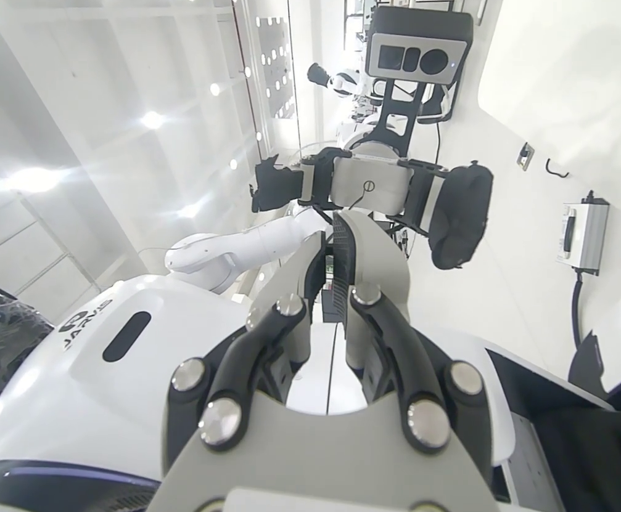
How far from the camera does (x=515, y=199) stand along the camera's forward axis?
1.479m

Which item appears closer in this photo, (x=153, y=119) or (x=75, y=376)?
(x=75, y=376)

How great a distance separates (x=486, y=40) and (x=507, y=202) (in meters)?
1.363

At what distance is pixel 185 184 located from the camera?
234.22 inches

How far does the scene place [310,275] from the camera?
0.348 ft

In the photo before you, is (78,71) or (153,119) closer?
(78,71)

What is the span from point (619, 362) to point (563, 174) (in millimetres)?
991

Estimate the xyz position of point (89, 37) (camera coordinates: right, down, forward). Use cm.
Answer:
(-331.6, -332.4, 405.0)

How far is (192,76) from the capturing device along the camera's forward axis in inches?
222.34

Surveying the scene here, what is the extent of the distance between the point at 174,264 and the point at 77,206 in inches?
220.12

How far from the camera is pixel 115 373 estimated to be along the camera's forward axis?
0.357 metres

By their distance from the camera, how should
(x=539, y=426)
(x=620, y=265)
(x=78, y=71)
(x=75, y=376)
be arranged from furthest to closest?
1. (x=78, y=71)
2. (x=620, y=265)
3. (x=539, y=426)
4. (x=75, y=376)

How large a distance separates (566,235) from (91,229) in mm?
6228

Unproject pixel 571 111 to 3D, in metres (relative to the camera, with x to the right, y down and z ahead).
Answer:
(0.298, -0.165, 0.277)

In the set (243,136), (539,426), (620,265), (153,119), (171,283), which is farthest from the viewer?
(243,136)

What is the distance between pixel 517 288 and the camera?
1.442 meters

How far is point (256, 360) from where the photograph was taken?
77 millimetres

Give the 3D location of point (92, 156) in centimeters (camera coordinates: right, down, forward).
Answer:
(-340.2, -159.5, 442.6)

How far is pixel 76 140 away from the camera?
13.878 ft

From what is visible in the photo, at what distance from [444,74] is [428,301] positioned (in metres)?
3.134

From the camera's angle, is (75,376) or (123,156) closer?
(75,376)

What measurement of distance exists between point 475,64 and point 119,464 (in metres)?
2.940

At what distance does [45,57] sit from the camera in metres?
3.700
